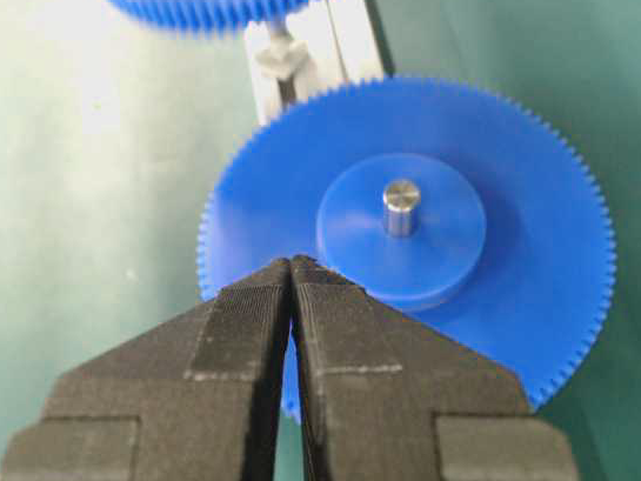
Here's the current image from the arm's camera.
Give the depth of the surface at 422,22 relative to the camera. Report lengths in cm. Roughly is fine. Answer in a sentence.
The depth is 39 cm.

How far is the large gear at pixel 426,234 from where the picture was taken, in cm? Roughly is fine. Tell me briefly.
Looks like 27 cm.

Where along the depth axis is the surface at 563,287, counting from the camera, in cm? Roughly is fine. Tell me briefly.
Estimated at 26 cm.

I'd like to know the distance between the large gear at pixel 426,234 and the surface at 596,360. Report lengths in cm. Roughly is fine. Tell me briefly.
10 cm or so.

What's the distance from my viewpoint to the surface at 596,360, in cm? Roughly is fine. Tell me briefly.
Roughly 30 cm from the viewpoint.

